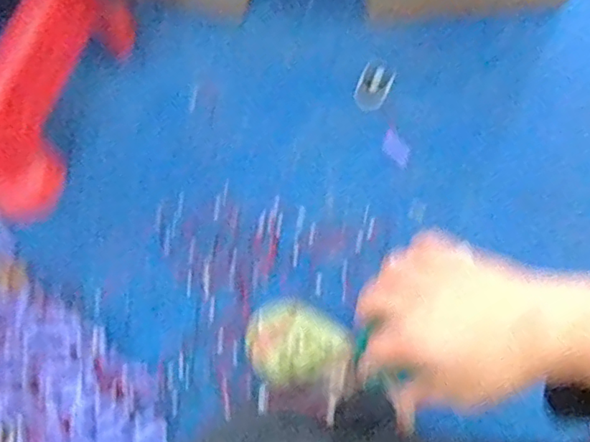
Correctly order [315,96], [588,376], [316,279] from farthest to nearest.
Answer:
[315,96] → [316,279] → [588,376]

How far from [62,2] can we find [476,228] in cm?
71.0

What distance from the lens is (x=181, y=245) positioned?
82.4cm

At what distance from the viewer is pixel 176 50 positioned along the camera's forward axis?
37.64 inches

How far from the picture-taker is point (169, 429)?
0.732 metres

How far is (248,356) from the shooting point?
2.483 ft

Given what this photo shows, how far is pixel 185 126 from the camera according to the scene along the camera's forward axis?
0.908 m

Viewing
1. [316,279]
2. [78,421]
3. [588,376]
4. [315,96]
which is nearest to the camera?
[588,376]

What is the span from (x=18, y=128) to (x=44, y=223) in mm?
148

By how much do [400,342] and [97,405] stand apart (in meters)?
0.538

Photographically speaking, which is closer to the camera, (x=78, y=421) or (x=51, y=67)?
(x=78, y=421)

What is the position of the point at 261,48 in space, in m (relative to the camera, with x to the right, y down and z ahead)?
(-0.059, -0.307, 0.977)

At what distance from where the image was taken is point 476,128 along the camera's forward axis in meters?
0.923

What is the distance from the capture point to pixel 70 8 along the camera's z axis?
2.675 feet

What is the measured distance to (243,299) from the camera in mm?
792

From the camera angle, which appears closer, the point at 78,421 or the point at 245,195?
the point at 78,421

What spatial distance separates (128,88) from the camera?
0.913 metres

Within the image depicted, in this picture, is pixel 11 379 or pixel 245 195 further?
pixel 245 195

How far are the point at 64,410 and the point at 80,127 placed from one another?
42.2 cm

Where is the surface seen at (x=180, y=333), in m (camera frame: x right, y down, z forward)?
(-0.161, 0.158, 0.772)

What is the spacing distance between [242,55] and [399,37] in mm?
271

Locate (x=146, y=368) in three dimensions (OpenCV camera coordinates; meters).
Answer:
(-0.204, 0.202, 0.751)

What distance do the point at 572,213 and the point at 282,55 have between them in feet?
1.829
